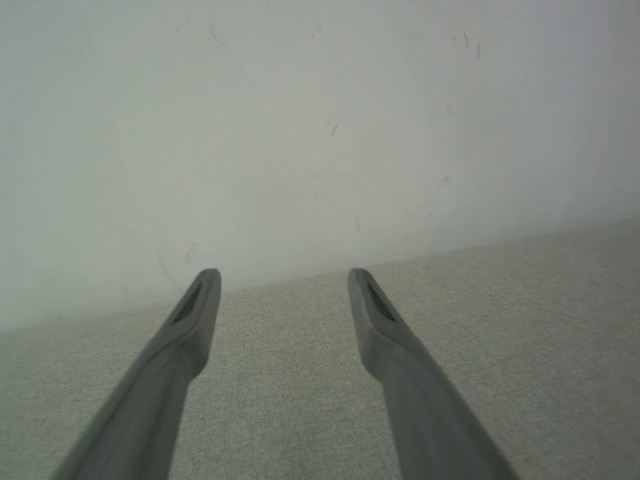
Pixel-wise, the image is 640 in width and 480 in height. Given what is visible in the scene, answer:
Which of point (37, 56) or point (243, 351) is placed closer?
point (243, 351)

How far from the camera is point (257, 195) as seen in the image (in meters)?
0.40

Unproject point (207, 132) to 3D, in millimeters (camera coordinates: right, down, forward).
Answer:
(-127, -121, 359)

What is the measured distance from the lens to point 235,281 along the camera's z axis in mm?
450

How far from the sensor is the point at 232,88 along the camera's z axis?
34.5 cm

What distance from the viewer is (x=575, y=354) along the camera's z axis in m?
0.19

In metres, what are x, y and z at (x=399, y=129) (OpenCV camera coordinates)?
(0.098, -0.137, 0.410)

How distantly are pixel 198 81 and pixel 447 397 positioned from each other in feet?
1.21

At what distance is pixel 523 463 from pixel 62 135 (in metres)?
0.45

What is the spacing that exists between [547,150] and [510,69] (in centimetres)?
13.6

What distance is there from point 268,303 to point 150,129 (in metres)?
0.23

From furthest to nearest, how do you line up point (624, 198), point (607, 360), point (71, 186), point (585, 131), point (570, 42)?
point (624, 198)
point (585, 131)
point (570, 42)
point (71, 186)
point (607, 360)

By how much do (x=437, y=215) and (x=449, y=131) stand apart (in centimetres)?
11.7

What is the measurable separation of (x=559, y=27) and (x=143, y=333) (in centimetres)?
57.2

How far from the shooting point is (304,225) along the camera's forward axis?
43.8cm

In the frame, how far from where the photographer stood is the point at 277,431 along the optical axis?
0.16 m

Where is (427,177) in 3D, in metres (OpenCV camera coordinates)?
(0.143, -0.083, 0.450)

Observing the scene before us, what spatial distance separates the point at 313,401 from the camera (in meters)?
0.18

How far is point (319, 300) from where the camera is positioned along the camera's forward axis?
276 mm

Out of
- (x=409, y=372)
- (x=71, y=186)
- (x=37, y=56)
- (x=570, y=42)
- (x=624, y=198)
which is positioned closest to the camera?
(x=409, y=372)

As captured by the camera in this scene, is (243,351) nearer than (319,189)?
Yes

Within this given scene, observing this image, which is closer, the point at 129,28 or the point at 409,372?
the point at 409,372

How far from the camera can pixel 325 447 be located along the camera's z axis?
5.96 inches
